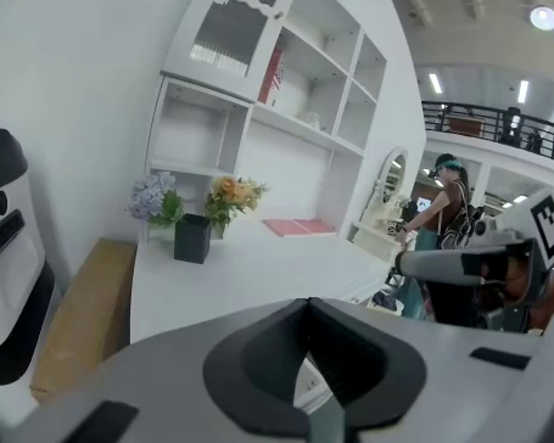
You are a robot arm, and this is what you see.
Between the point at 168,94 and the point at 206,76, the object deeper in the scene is the point at 168,94.
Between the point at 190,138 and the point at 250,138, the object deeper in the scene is the point at 250,138.
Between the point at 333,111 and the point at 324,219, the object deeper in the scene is the point at 324,219.
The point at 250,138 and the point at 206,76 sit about 15.6 inches from each other.
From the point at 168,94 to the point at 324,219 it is 40.9 inches.
